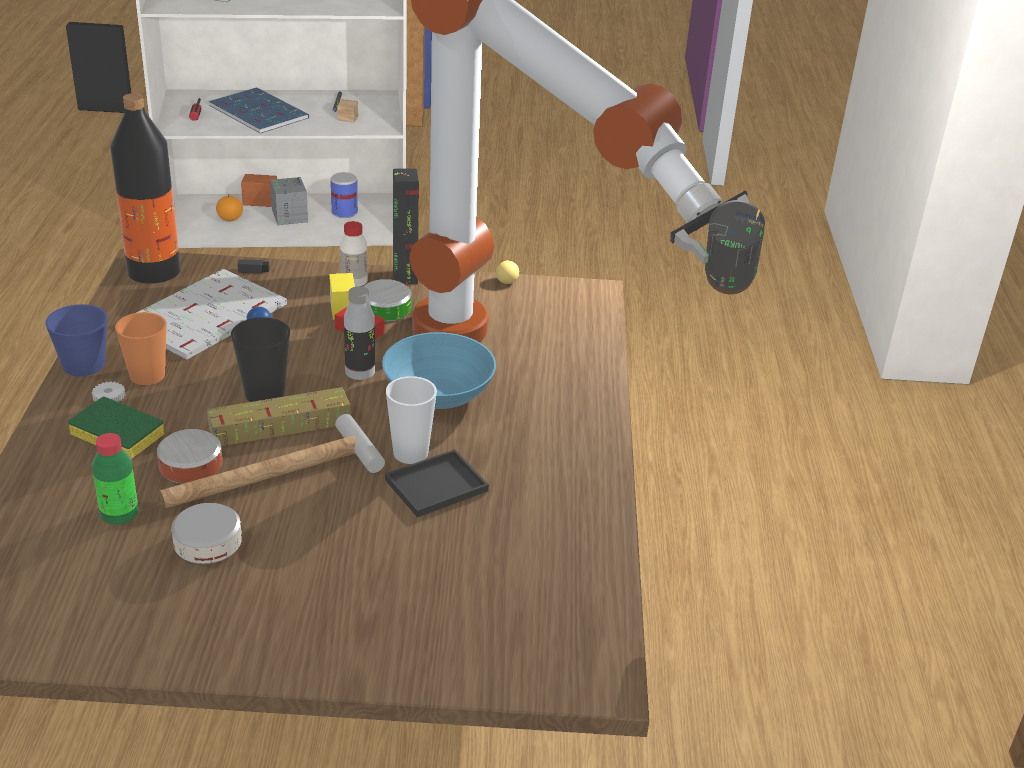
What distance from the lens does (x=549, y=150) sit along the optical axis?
4.15 m

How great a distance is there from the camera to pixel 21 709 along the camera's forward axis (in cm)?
221.3

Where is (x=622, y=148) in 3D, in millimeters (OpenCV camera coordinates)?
(155, -330, 1838)

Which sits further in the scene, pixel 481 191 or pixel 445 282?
pixel 481 191

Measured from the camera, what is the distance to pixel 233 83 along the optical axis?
359.2 cm

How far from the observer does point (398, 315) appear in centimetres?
212.1

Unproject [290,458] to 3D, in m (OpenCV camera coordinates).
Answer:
(-0.301, 0.101, 1.783)

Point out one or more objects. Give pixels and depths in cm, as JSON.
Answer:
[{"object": "can", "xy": [189, 455], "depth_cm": 176.0}, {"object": "bowl", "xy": [443, 365], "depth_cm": 200.6}]

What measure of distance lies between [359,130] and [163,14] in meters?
0.56

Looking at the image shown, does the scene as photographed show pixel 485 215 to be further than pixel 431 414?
Yes

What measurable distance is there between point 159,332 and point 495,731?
34.78 inches

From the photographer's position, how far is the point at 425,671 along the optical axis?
1.51 m

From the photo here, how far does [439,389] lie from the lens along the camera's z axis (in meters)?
1.97

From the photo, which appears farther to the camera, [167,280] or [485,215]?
[485,215]

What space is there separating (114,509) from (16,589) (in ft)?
0.51

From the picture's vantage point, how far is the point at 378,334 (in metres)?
2.08

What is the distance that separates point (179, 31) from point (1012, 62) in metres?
2.09

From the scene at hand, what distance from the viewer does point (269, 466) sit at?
176.8cm
